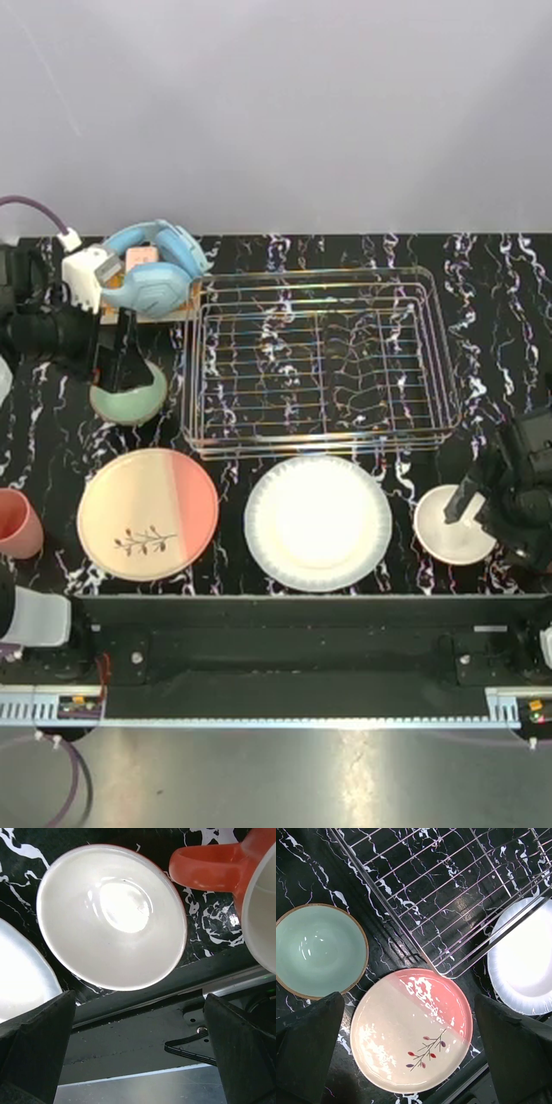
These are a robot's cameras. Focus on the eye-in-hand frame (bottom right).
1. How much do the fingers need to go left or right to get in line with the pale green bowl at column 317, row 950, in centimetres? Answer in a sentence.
The arm's lateral step to align the jaws with the pale green bowl at column 317, row 950 is 13.1cm to the left.
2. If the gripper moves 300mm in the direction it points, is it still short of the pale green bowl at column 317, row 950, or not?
No
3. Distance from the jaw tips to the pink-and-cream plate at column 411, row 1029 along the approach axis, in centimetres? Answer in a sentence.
In the pointing direction, the distance still to close between the jaws and the pink-and-cream plate at column 411, row 1029 is 8.3cm.
